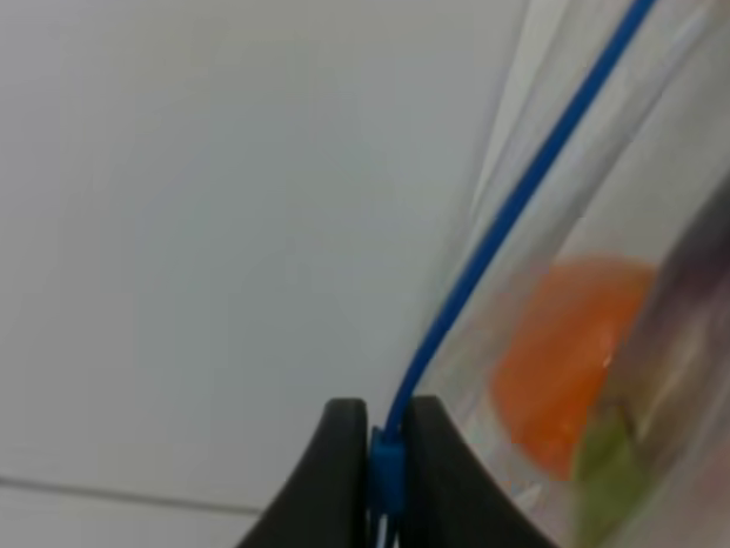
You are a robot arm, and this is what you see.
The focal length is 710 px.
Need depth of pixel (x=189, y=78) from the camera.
About 13.3 in
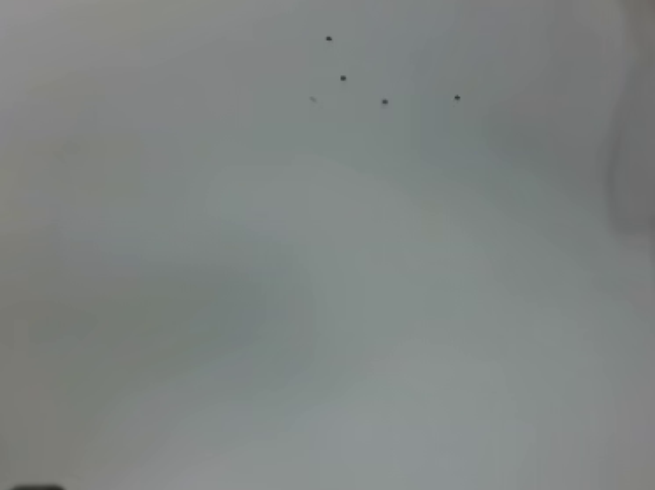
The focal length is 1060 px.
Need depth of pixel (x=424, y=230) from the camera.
About 18.4 in
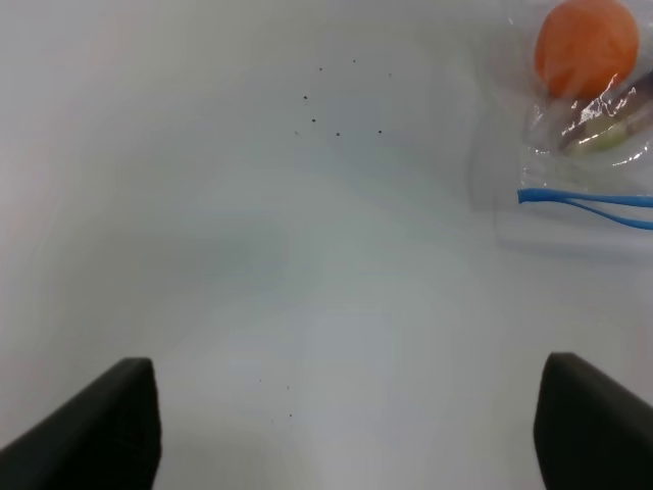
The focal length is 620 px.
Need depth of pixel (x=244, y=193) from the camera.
About 18.6 in
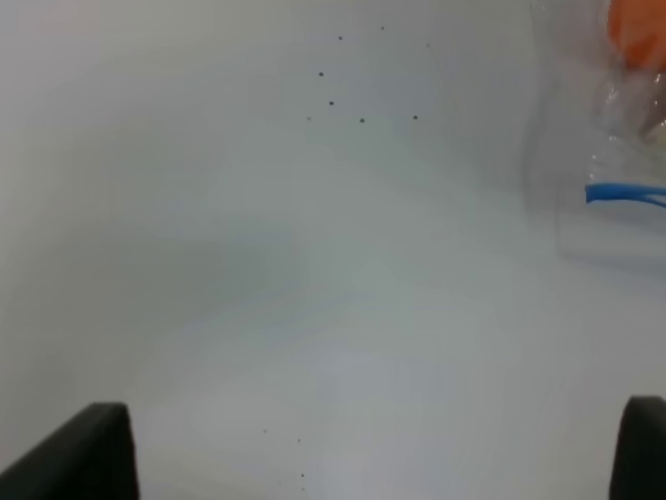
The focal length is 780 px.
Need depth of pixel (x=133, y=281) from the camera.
About 17.4 in
